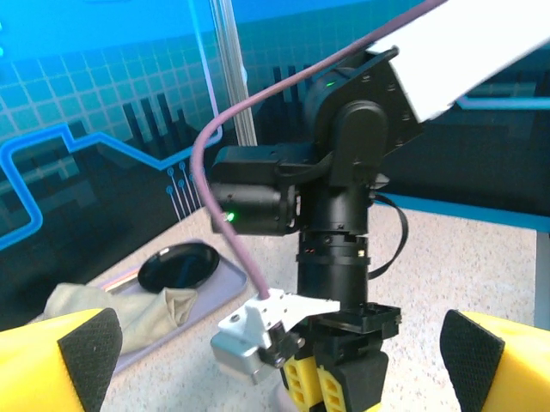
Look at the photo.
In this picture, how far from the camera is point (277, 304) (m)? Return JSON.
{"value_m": 0.196}
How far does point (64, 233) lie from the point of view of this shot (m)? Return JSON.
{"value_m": 0.610}
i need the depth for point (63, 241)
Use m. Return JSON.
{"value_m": 0.610}
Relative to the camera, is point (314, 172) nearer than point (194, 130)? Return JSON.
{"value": true}
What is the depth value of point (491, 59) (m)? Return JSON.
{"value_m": 0.207}
